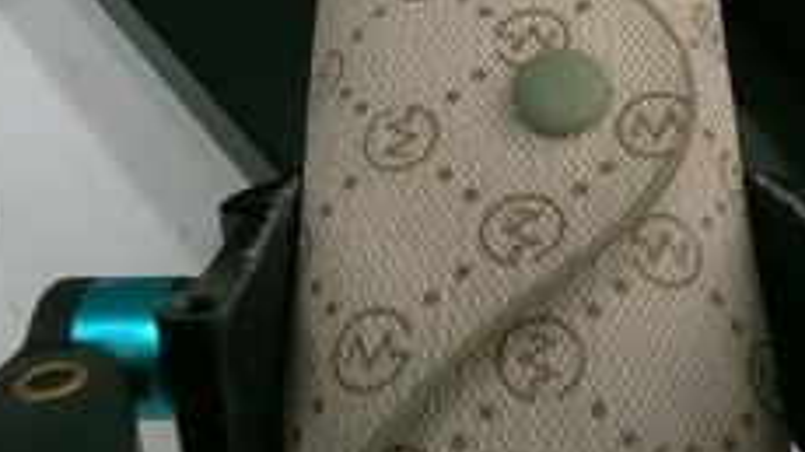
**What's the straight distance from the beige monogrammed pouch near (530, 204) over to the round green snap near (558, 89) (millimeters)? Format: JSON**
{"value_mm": 14}

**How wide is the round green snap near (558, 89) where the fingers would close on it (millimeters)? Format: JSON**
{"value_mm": 11}

